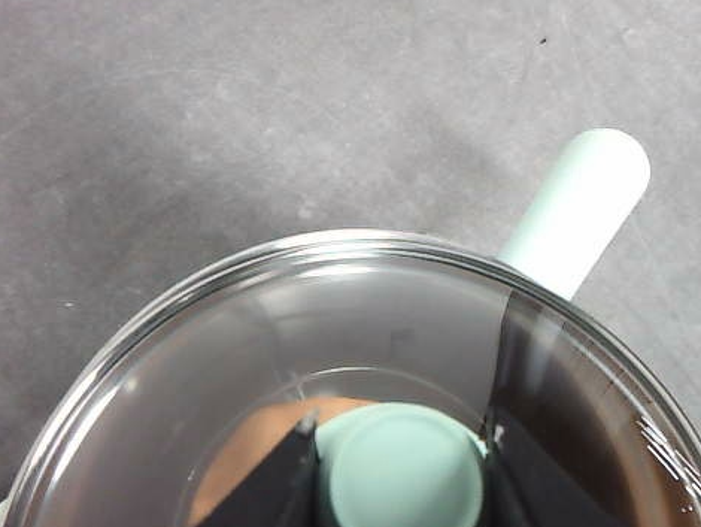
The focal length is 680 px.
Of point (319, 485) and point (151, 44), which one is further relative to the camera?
point (151, 44)

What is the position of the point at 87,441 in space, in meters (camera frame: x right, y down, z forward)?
(-0.058, 0.040, 0.156)

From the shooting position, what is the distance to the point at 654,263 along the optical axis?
0.349 metres

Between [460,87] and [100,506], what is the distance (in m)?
0.305

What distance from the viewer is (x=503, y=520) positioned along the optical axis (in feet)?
0.332

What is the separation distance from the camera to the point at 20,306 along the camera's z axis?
1.041 ft

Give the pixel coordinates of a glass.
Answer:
(214,366)

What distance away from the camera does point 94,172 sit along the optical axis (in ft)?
1.142

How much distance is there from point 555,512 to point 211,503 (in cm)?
10.1

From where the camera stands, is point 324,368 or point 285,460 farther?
point 324,368

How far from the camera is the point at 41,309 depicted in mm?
317

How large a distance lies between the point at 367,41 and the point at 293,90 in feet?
0.185

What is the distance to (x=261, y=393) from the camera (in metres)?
0.173

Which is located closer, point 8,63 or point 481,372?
point 481,372

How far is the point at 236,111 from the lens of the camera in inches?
14.53

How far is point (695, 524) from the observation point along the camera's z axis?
0.149 metres

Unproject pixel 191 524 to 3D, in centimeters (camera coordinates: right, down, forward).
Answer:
(-3.6, 6.0, 15.9)

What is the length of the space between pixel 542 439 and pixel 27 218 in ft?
0.883
